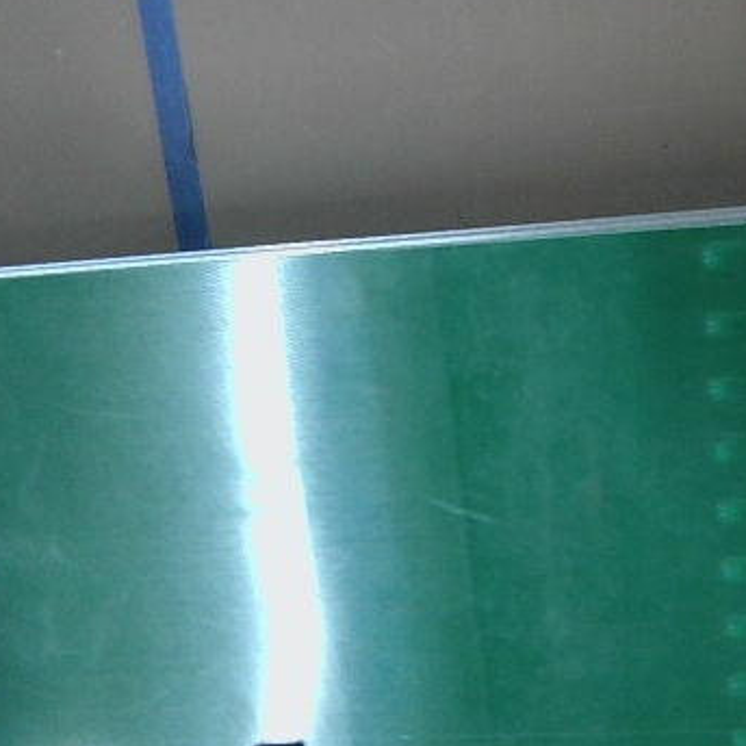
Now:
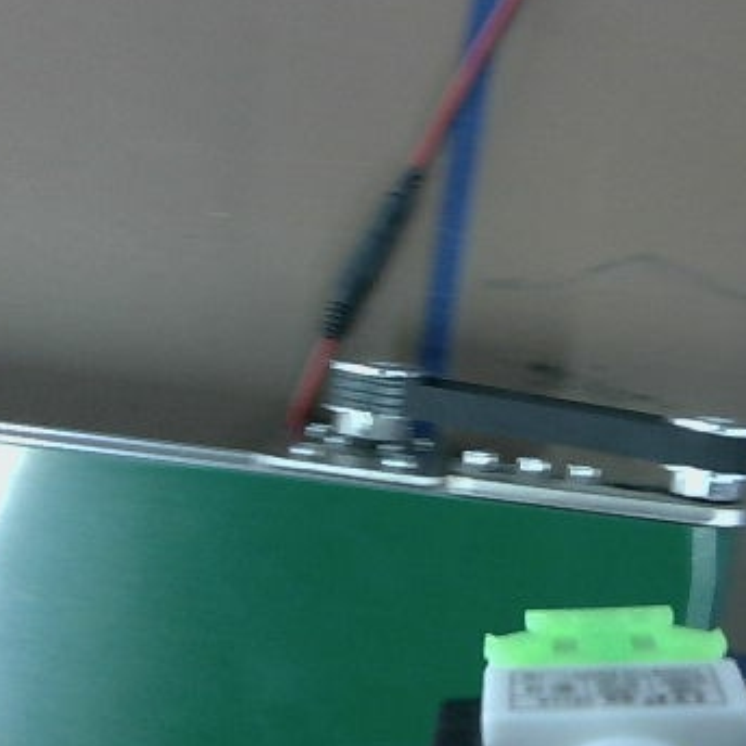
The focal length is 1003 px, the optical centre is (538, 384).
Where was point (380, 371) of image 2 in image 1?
out of view
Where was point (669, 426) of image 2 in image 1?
out of view
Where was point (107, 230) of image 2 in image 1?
[629, 0]
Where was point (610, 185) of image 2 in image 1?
out of view
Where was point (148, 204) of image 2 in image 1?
out of view
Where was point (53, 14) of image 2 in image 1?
out of view
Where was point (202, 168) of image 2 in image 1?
out of view
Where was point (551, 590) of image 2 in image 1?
out of view
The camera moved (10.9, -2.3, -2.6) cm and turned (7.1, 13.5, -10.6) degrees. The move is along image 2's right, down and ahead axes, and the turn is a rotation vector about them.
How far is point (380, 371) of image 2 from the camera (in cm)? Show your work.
In image 1: out of view, so can't triangulate
Estimated depth ≈ 28.5 cm
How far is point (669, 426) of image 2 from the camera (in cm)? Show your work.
In image 1: out of view, so can't triangulate
Estimated depth ≈ 27.0 cm
